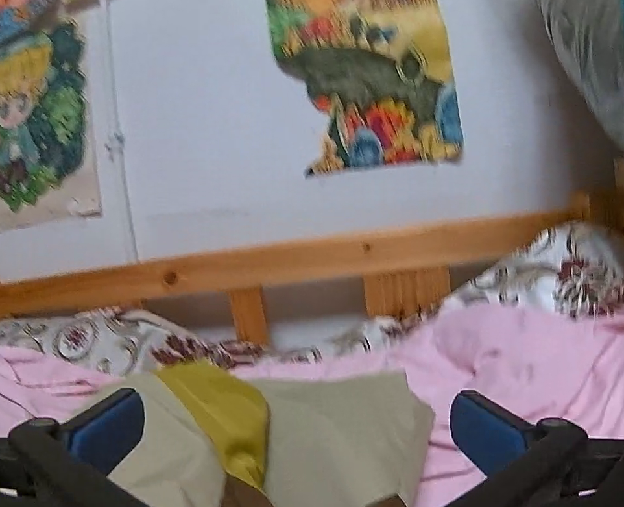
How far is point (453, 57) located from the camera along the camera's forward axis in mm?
667

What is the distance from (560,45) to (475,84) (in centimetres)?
19.7

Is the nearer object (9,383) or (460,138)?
(9,383)

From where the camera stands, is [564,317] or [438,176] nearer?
[564,317]

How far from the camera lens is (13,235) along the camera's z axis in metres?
0.80

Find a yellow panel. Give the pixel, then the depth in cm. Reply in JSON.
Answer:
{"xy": [228, 412], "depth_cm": 36.8}

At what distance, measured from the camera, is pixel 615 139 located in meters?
0.45

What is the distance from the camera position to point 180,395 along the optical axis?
368mm

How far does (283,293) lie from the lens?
0.70 metres

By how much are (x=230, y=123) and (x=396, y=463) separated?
0.57 meters

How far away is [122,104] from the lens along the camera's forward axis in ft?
2.44

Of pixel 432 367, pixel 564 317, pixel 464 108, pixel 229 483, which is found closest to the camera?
pixel 229 483

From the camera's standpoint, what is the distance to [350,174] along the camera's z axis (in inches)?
28.21

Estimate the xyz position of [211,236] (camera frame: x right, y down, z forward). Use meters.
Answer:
(-0.160, -0.028, 0.757)

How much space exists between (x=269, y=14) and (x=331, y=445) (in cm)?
63.5

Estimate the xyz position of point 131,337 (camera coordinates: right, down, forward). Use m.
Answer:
(-0.269, 0.123, 0.670)

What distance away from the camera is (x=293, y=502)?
0.30 m

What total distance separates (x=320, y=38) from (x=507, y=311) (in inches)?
19.15
